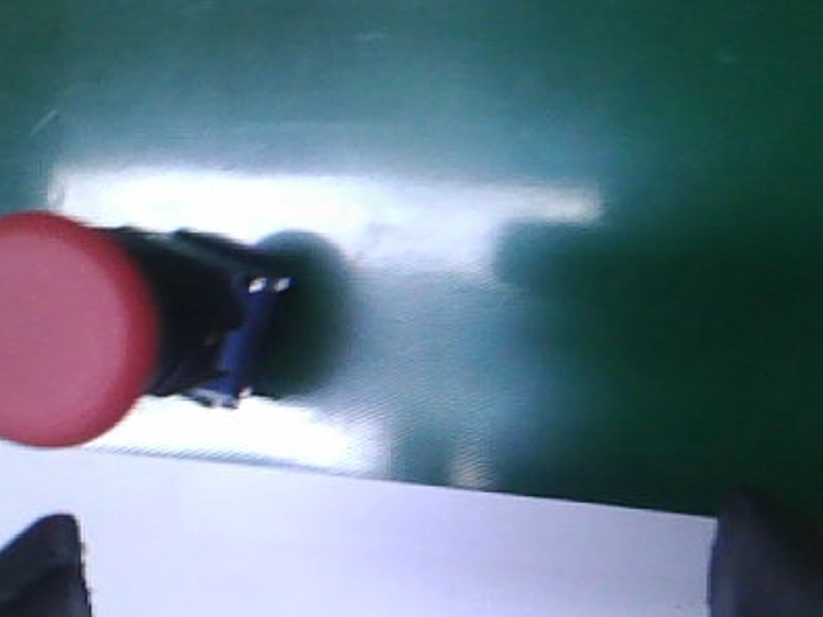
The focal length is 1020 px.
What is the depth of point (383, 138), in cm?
22.4
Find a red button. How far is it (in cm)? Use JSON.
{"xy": [44, 327], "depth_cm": 12.4}
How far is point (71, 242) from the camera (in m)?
0.125
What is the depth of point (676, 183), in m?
0.213
